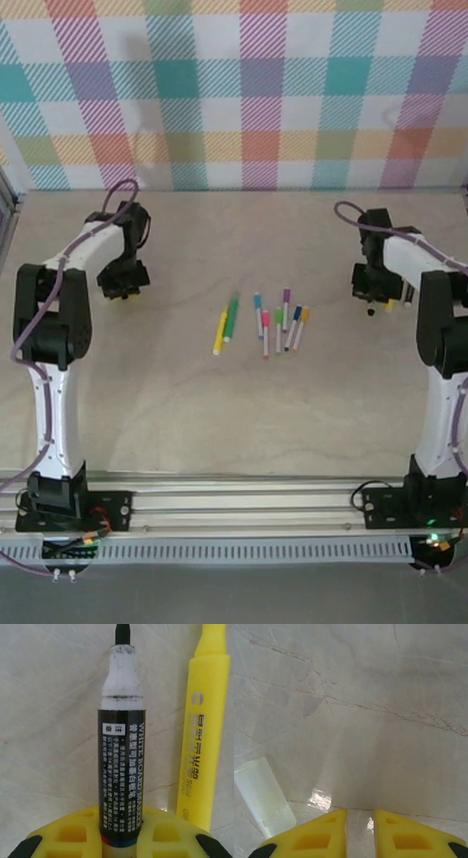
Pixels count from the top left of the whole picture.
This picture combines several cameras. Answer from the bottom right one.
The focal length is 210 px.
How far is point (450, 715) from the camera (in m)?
0.079
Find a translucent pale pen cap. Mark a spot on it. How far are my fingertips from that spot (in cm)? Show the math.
Where the fingertips would meet: pixel (361, 821), depth ≈ 9.3 cm
Translucent pale pen cap: pixel (265, 797), depth ≈ 10.0 cm
Forward = object depth - fingertip depth = 10.0 - 9.3 = 0.7 cm
Right of the fingertips ≈ -4.6 cm
Down from the fingertips ≈ -0.8 cm
Distance = sqrt(forward^2 + right^2 + down^2) = sqrt(0.7^2 + (-4.6)^2 + (-0.8)^2) = 4.7 cm
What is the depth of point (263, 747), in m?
0.097
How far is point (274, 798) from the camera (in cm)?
10.1
